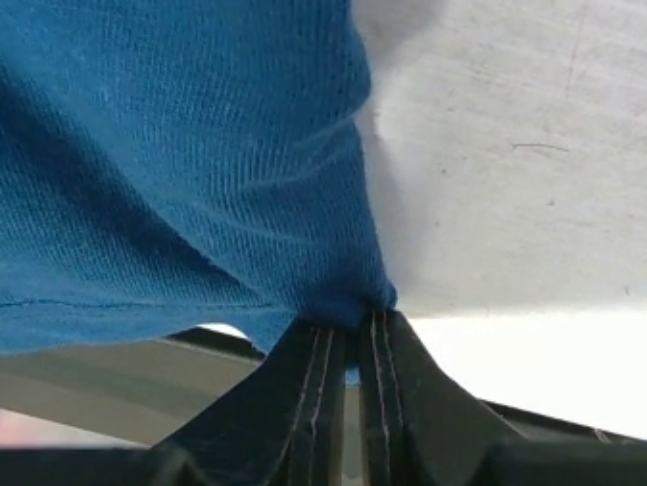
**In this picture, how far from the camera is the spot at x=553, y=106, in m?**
Roughly 0.09 meters.

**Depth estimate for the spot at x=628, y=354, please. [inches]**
Roughly 6 inches from the viewpoint.

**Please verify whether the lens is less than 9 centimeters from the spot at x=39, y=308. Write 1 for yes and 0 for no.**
0

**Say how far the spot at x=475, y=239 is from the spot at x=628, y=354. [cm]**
Roughly 5 centimeters.

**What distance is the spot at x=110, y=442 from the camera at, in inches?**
Somewhere near 13 inches.

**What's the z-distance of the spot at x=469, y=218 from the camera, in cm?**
I'd estimate 12 centimeters.

